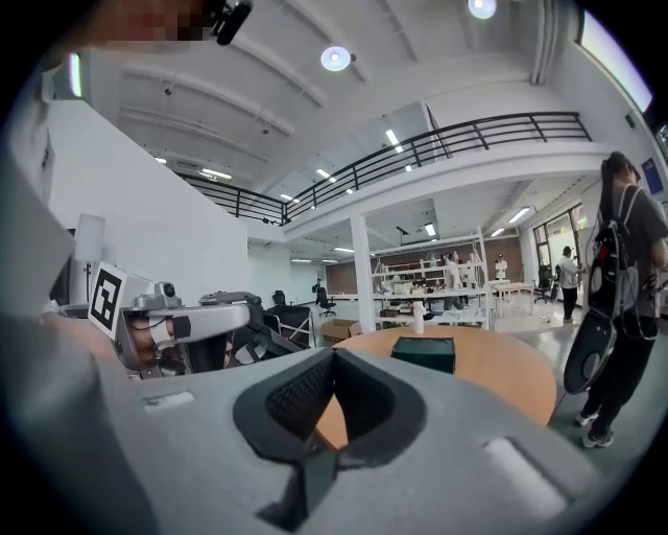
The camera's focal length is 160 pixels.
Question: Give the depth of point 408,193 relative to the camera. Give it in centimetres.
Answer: Approximately 234.0 centimetres.

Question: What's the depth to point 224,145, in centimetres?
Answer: Approximately 393.0 centimetres.

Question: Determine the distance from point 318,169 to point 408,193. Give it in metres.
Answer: Approximately 4.526 metres.

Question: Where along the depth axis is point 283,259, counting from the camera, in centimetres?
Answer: Approximately 565.7 centimetres.

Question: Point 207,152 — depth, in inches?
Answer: Approximately 152.6 inches.

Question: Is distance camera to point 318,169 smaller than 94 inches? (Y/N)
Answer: N.

